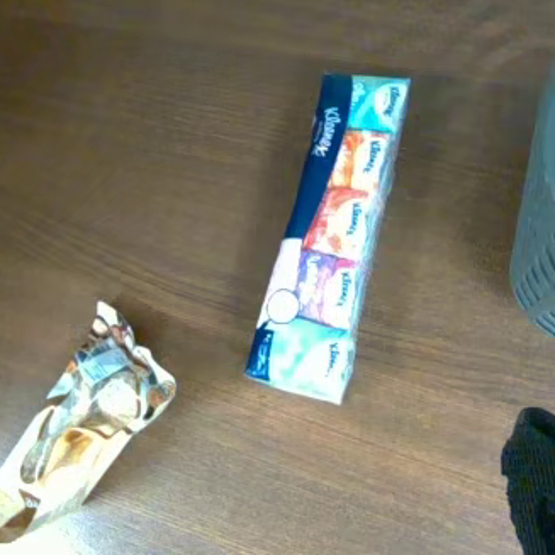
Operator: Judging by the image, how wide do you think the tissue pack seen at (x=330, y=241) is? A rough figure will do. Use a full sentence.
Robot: A grasp on the tissue pack seen at (x=330, y=241) requires a jaw opening of about 7 centimeters.
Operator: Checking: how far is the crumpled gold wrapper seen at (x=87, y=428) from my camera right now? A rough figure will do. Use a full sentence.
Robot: The camera sees the crumpled gold wrapper seen at (x=87, y=428) at a depth of 45 centimeters.
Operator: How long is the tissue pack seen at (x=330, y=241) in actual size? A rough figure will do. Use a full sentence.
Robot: Based on the photo, the length of the tissue pack seen at (x=330, y=241) is estimated at 27 centimeters.
